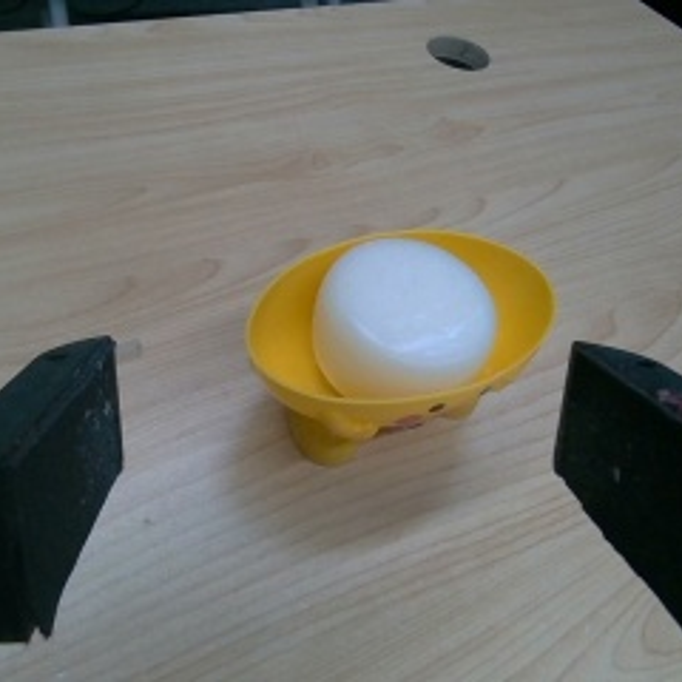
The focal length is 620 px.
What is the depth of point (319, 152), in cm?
37.0
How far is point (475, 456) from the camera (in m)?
0.26
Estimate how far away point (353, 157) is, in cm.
37.2
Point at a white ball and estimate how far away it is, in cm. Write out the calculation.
Position in the image: (404, 308)
Endpoints: (314, 318), (495, 318)
Apparent size = 495 - 314 = 181 px
Real size ≈ 6.4 cm
Depth = focal length · real size / apparent size = 620 · 6.4 / 181 = 21.9 cm
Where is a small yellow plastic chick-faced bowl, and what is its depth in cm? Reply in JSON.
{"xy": [333, 421], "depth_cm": 21.0}
